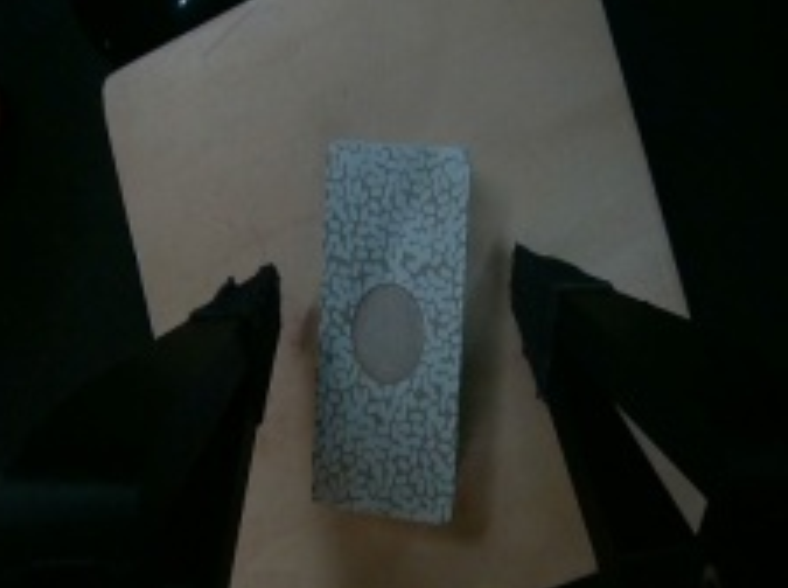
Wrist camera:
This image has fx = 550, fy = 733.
- gripper opening for the speckled grey block: 32 millimeters
